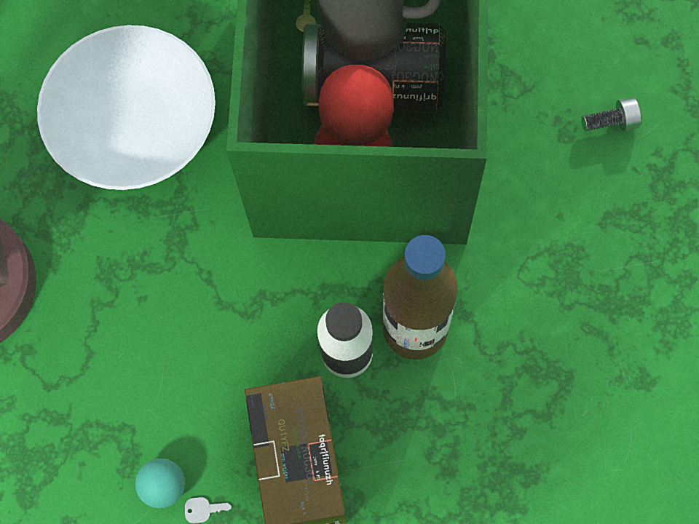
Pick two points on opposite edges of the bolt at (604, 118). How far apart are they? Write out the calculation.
Real size ≈ 5.6 cm
Edges: (581, 124), (641, 111)
Size in pixels = √((641 − 581)² + (124 − 111)²) = 61 px
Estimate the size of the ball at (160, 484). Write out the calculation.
Real size ≈ 4.1 cm
Edges: (160, 458), (160, 507)
Size in pixels = 507 − 458 = 49 px
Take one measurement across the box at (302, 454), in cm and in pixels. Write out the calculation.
Real size ≈ 6.6 cm
Edges: (255, 462), (334, 449)
Size in pixels = √((334 − 255)² + (462 − 449)²) = 80 px
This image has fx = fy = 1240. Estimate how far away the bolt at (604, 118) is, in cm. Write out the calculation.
Distance from the camera = focal length × real size ÷ size in pixels = 1240 × 5.6 ÷ 61 = 113.8 cm
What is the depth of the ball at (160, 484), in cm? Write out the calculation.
Distance from the camera = focal length × real size ÷ size in pixels = 1240 × 4.1 ÷ 49 = 103.8 cm
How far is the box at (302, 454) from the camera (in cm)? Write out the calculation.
Distance from the camera = focal length × real size ÷ size in pixels = 1240 × 6.6 ÷ 80 = 102.3 cm
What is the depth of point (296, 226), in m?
1.132
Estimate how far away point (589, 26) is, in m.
1.224
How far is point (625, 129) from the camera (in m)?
1.175
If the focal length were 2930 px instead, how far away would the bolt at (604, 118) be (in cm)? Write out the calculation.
Distance from the camera = focal length × real size ÷ size in pixels = 2930 × 5.6 ÷ 61 = 269.0 cm
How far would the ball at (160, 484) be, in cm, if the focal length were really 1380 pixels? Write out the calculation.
Distance from the camera = focal length × real size ÷ size in pixels = 1380 × 4.1 ÷ 49 = 115.5 cm
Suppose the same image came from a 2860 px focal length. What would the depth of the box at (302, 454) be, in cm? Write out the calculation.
Distance from the camera = focal length × real size ÷ size in pixels = 2860 × 6.6 ÷ 80 = 235.9 cm
